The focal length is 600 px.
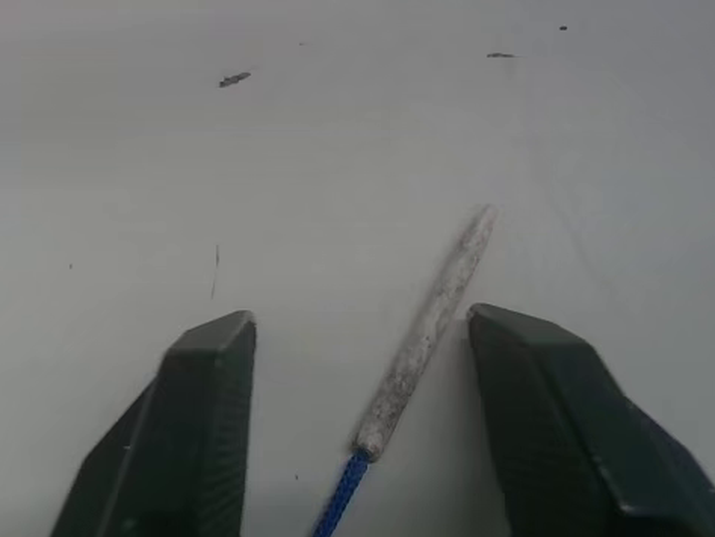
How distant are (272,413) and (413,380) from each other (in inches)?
0.95

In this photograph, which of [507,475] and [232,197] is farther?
[232,197]

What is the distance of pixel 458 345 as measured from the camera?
10.5cm

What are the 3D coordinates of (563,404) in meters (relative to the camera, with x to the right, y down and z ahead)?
(0.023, 0.015, 0.068)

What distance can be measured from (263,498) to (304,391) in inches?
0.71

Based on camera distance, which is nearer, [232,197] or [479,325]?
[479,325]

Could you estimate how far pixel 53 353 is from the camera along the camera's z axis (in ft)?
0.321

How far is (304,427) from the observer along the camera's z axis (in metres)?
0.096

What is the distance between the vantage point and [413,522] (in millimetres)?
91

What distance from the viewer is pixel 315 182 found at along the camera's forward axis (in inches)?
4.69

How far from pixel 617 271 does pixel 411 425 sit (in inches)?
1.91

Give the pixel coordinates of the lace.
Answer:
[431, 338]

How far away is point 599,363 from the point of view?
0.072 meters

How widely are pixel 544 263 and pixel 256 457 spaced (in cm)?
6.2

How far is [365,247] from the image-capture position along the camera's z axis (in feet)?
0.368

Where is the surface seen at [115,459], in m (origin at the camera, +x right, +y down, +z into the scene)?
(-0.027, 0.021, 0.065)

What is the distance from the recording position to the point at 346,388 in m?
0.099

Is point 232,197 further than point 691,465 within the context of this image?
Yes
